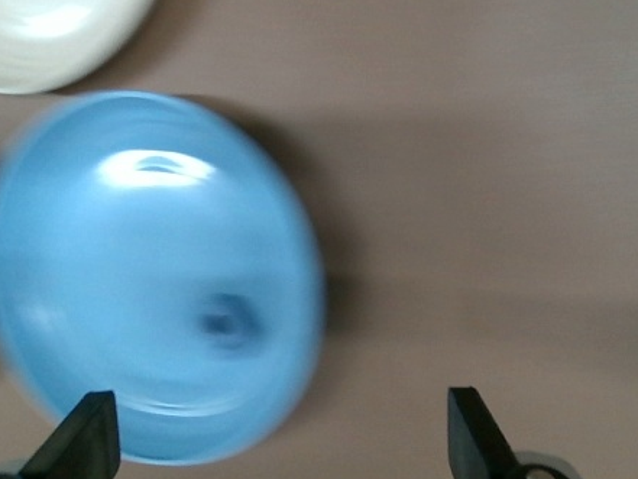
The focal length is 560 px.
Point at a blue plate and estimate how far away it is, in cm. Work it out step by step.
Position in the image: (152, 264)
Opposite edges: (136, 93), (170, 463)
Apparent span = sqrt((170 - 136)^2 + (463 - 93)^2) = 372 px
Physical span ≈ 20.0 cm
Distance = focal length * physical span / apparent span = 560 * 20.0 / 372 = 30.1 cm
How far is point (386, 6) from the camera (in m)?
0.265
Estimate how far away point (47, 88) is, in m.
0.317
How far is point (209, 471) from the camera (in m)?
0.332
